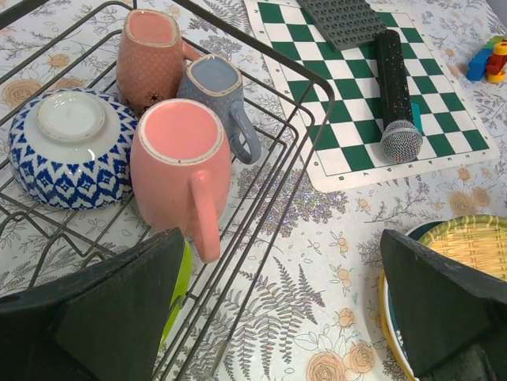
Coming at the pink mug at (181,156) from the side opposite the gripper: is that from the left or right in the image?
Answer: left
If the image is covered over from the top downward, is the grey mug at (211,83) hidden before the pink mug at (181,156)?
Answer: yes
If this photo were flipped upside down, would the pink mug at (181,156) appear below the grey mug at (211,83)?
Answer: no
If the gripper needs to retreat from the pink mug at (181,156), does it go left or right from the camera's viewpoint?
Answer: right
